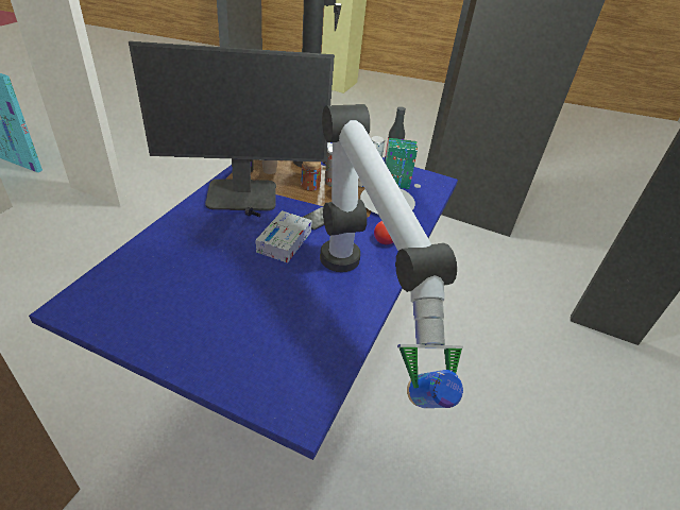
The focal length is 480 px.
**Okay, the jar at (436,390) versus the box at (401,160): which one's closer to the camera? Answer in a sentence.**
The jar is nearer the lens.

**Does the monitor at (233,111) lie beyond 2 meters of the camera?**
no

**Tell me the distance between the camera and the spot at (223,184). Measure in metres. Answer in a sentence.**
I'd estimate 1.62 meters.

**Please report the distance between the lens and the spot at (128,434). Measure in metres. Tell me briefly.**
1.79 meters from the camera.

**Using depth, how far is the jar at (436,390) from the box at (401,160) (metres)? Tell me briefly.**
approx 0.97 meters

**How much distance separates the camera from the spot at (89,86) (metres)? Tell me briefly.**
Roughly 2.36 meters.

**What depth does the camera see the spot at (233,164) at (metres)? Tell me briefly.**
1.53 meters or so.

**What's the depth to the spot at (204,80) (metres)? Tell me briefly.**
Depth: 1.34 meters.

